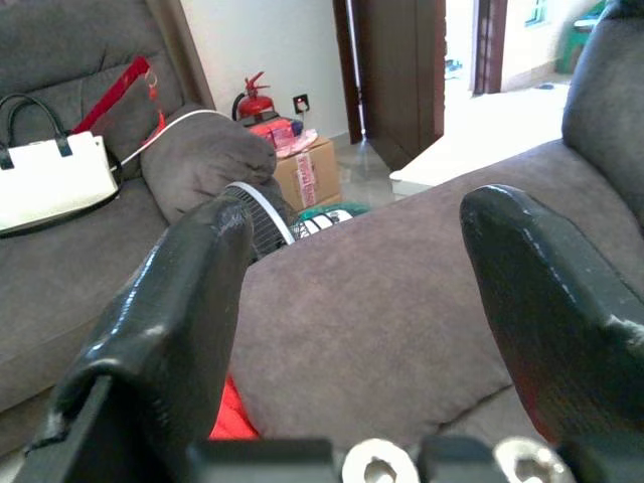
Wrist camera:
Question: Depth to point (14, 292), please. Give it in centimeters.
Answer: about 82 centimeters

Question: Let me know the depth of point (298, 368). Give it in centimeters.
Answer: about 40 centimeters

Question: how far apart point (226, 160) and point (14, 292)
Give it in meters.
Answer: about 0.50 meters

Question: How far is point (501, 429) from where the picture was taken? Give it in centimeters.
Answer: about 41 centimeters

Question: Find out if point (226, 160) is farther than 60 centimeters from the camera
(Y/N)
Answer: Y

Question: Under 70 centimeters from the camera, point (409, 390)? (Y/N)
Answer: Y

